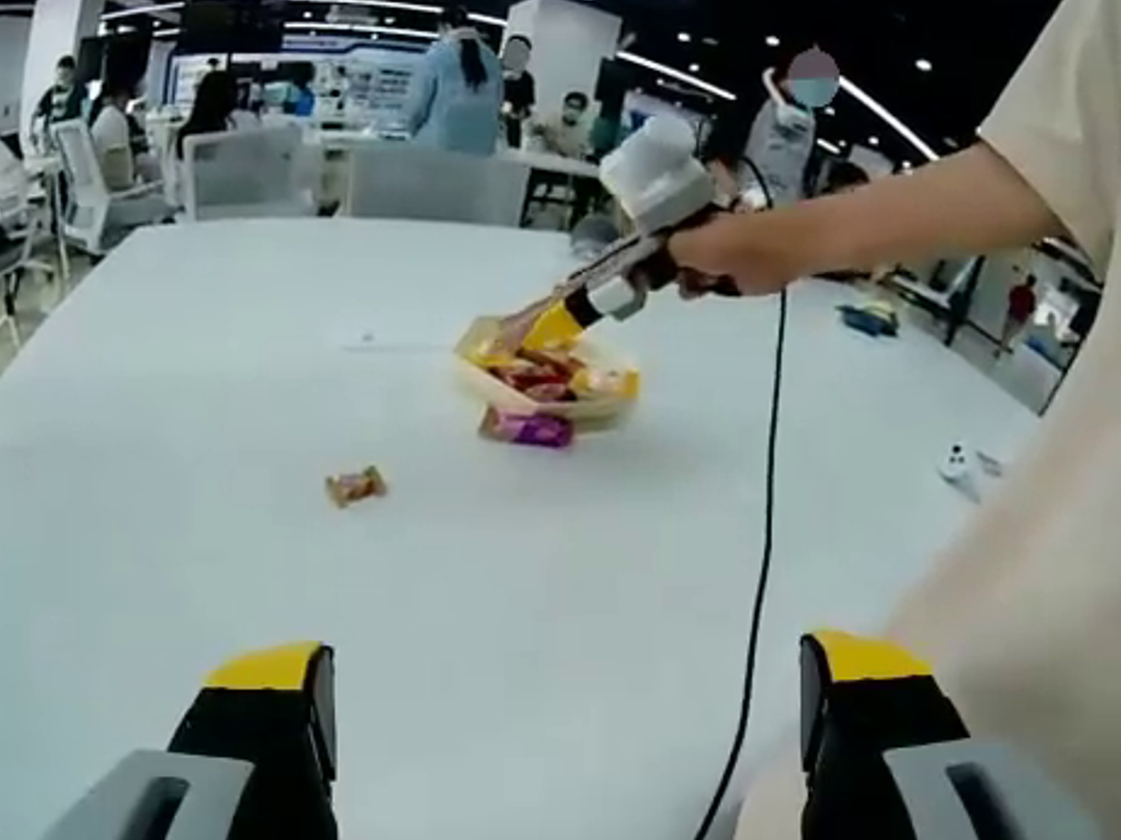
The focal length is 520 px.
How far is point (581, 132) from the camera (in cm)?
380.6
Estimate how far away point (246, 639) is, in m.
0.238
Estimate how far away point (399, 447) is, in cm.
42.0
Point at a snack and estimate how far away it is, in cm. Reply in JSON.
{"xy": [539, 430], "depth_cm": 46.5}
